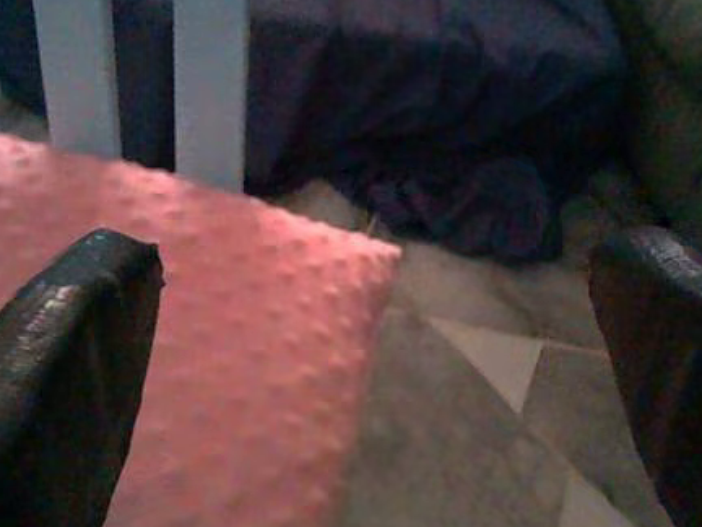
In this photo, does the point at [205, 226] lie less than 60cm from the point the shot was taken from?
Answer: yes
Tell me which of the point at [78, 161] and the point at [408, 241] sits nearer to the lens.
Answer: the point at [78, 161]
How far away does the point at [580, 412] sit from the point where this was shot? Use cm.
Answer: about 75.1cm
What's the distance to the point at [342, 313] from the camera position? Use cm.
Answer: about 35.7cm
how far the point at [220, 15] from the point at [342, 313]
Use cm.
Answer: about 19.1cm
